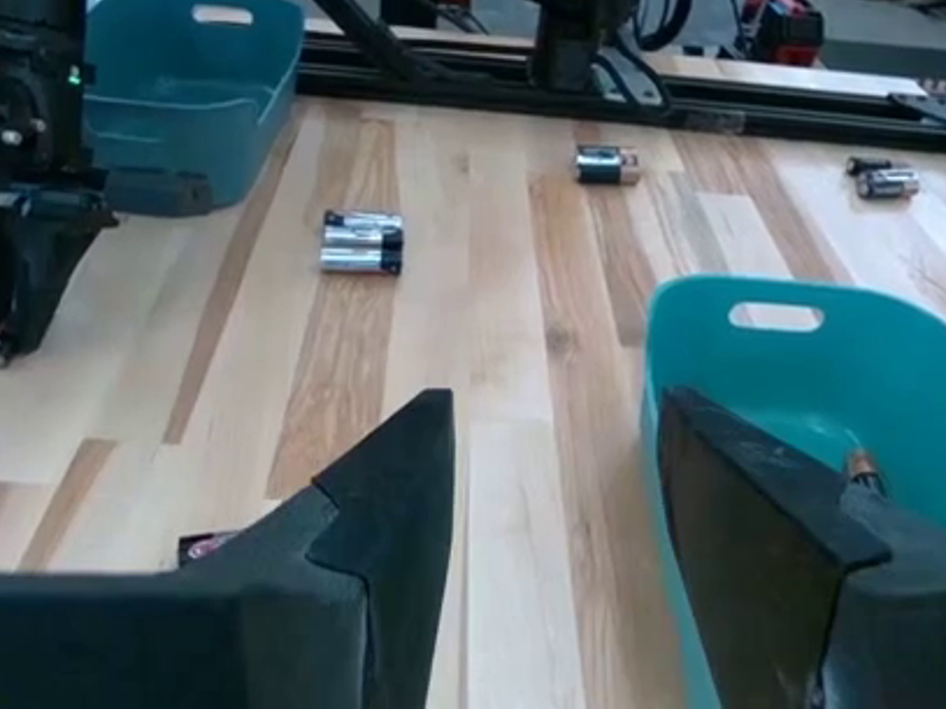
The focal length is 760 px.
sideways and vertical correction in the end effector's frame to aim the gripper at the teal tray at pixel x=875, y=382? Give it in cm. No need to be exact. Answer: You'd move 19 cm to the right and 12 cm down.
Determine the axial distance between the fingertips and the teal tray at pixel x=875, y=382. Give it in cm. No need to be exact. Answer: 24 cm from the fingertips.
